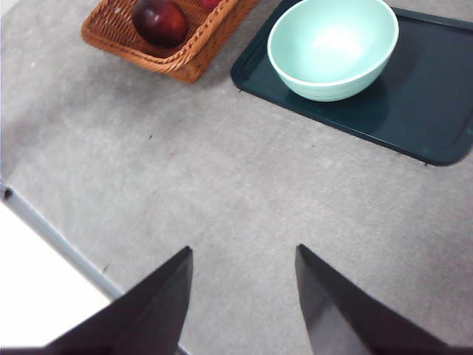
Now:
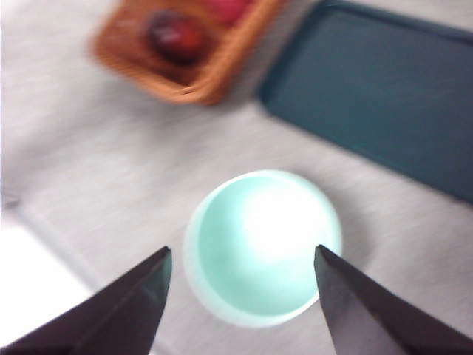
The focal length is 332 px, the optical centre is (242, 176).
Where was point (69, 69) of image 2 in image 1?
[63, 55]
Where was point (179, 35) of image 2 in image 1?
[161, 15]
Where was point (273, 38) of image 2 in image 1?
[248, 24]
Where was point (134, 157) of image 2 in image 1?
[118, 130]
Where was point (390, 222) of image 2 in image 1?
[343, 176]
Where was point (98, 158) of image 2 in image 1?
[85, 131]
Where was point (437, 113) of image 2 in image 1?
[388, 82]
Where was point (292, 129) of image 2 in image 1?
[261, 100]
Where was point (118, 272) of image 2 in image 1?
[98, 230]
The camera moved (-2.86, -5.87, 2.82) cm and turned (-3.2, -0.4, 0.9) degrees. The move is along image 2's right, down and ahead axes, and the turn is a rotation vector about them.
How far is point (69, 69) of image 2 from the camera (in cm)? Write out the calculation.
In image 1: (63, 55)
Lens distortion: small
With the camera's turn undone = (63, 55) rotated by (3.2, 0.4, -0.9) degrees = (60, 37)
Shift in y = 37 − 69 = -32 px
Pixels from centre = 37 − 176 = -139 px
Depth = (focal length × move down − pixels from centre × move ahead) / shift = (332 × (-5.87) − (-139) × 2.82) / (-32) = (-1948.84 − (-391.98)) / (-32) = -1556.86 / (-32) = 48.7 cm
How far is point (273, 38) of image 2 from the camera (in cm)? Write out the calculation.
In image 1: (248, 24)
Lens distortion: small
With the camera's turn undone = (248, 24) rotated by (3.2, 0.4, -0.9) degrees = (248, 1)
Shift in y = 1 − 38 = -37 px
Pixels from centre = 1 − 176 = -175 px
Depth = (focal length × move down − pixels from centre × move ahead) / shift = (332 × (-5.87) − (-175) × 2.82) / (-37) = (-1948.84 − (-493.5)) / (-37) = -1455.34 / (-37) = 39.3 cm
